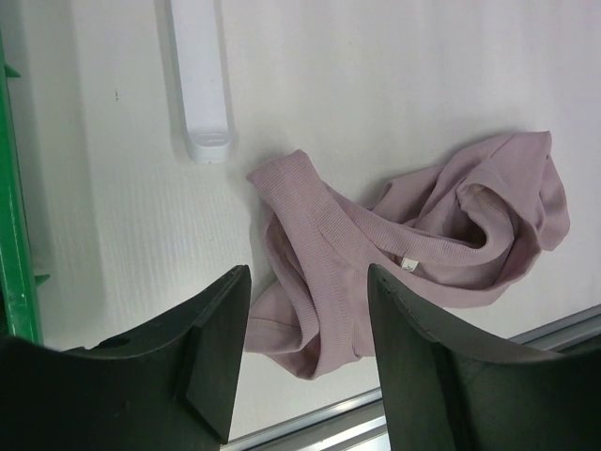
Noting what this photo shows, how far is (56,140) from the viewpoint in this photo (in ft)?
0.776

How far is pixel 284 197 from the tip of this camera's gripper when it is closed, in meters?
0.120

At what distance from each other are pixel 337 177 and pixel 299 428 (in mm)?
224

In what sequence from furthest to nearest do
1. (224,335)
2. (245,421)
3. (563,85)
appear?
(563,85)
(245,421)
(224,335)

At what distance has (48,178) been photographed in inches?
9.31

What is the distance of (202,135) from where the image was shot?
250 millimetres

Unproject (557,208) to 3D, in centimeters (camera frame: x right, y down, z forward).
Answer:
(25.8, -1.8, 37.1)

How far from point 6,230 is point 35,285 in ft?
0.108

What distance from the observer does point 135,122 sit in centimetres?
25.3

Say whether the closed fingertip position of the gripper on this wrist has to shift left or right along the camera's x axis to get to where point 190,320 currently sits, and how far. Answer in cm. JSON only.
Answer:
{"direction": "left", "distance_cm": 2.9}

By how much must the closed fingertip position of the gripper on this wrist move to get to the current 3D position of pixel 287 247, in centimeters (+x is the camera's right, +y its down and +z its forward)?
(-1.4, -0.3, 13.3)

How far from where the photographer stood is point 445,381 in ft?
0.205

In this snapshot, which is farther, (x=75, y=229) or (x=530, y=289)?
(x=530, y=289)

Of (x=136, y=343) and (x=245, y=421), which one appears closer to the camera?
(x=136, y=343)

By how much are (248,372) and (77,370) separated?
27.3cm

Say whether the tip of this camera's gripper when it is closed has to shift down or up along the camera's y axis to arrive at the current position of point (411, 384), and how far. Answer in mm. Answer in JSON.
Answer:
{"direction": "down", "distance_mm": 17}

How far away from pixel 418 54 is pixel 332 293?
0.232 meters

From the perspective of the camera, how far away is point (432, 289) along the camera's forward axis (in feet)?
0.961

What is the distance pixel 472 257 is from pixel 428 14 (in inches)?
8.93

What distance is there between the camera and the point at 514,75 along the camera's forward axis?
0.380m

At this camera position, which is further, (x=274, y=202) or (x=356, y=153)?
(x=356, y=153)

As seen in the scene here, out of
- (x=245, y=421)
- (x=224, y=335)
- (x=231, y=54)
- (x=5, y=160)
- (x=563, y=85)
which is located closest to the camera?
(x=224, y=335)

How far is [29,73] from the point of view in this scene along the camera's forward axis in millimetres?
228

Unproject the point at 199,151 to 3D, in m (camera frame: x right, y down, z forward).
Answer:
(-0.071, -0.050, 0.246)

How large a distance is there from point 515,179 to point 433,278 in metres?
0.140

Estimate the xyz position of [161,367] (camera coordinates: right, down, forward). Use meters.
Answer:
(-0.024, 0.024, 0.062)

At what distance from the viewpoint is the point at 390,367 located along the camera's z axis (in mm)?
106
